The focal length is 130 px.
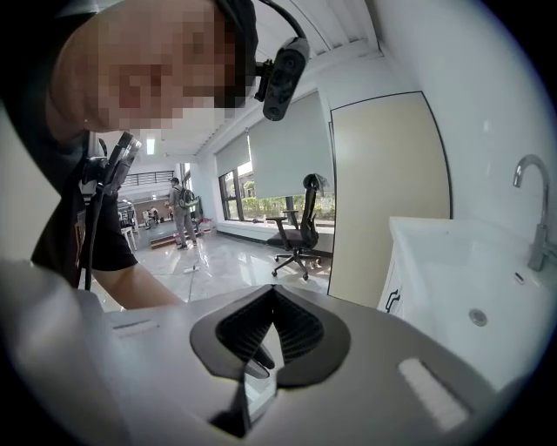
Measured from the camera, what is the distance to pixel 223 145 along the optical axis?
3.366 meters

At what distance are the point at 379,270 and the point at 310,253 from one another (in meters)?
1.354

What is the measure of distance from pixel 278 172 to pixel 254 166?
0.720 m

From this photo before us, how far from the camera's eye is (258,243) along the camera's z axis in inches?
118.01

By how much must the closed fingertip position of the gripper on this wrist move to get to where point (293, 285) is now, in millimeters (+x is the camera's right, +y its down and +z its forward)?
(234, 733, 1346)

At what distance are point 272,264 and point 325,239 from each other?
919 mm

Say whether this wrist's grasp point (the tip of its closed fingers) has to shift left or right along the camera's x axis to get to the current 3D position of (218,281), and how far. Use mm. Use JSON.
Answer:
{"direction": "left", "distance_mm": 794}

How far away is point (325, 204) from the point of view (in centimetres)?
230.1

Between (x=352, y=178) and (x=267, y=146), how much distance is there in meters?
1.993

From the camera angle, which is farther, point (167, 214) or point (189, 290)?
point (167, 214)

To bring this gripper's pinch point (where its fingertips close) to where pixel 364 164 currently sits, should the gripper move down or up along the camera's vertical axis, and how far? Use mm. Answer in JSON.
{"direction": "up", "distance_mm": 497}

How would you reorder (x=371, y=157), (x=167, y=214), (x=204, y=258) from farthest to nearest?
1. (x=167, y=214)
2. (x=204, y=258)
3. (x=371, y=157)

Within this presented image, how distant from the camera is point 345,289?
1042mm

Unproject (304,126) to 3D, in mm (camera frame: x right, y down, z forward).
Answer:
(479, -1495, 1839)

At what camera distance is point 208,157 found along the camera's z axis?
151.91 inches

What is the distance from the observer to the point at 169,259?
246.7cm

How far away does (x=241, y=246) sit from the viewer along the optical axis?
2973mm

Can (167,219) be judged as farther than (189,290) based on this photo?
Yes

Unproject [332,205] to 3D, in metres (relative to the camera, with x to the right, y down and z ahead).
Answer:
(1.014, -0.248, 2.198)

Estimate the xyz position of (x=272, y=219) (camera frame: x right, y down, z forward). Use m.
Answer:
(-0.020, -0.001, 1.489)

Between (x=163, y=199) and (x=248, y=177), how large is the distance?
14.417ft

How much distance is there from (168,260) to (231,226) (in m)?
1.878

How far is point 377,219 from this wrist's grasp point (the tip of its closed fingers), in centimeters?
107.3

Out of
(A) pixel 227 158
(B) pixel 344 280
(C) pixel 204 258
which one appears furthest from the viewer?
(A) pixel 227 158

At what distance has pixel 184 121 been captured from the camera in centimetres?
207.6

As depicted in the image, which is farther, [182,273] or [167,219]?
[167,219]

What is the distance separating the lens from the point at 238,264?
6.970 ft
